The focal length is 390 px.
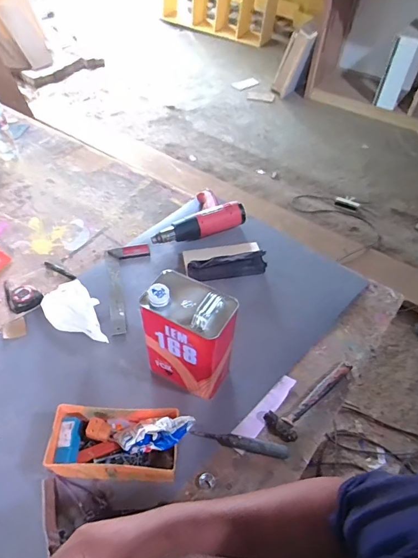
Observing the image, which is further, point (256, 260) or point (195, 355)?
point (256, 260)

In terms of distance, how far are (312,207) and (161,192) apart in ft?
5.55

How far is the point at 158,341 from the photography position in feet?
2.53

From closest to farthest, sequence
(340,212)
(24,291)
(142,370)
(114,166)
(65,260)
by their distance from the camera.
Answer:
(142,370) → (24,291) → (65,260) → (114,166) → (340,212)

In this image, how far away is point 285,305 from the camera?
3.531 feet

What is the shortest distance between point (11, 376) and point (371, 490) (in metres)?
0.78

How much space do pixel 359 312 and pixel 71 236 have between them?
0.85m

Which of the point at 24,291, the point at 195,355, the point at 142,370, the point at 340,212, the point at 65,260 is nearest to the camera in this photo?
the point at 195,355

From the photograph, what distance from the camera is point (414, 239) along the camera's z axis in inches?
100.50

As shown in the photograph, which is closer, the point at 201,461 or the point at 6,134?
the point at 201,461

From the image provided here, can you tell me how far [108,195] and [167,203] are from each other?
21.2 centimetres

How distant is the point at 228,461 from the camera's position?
75.7 centimetres

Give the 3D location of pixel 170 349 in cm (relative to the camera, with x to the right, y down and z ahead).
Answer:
(-7.7, 14.3, 76.5)

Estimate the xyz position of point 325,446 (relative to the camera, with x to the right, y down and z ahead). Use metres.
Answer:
(0.495, 0.718, 1.618)

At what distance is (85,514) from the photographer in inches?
25.77

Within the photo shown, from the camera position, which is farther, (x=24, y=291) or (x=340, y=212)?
(x=340, y=212)

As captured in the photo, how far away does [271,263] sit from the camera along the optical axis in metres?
1.11

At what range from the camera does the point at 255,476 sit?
0.73 meters

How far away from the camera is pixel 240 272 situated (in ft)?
3.62

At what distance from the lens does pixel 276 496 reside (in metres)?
0.43

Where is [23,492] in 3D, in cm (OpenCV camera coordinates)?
(-36.1, 41.4, 69.8)

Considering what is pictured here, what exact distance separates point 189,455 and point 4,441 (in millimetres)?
384

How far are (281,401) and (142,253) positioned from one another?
57.6 centimetres
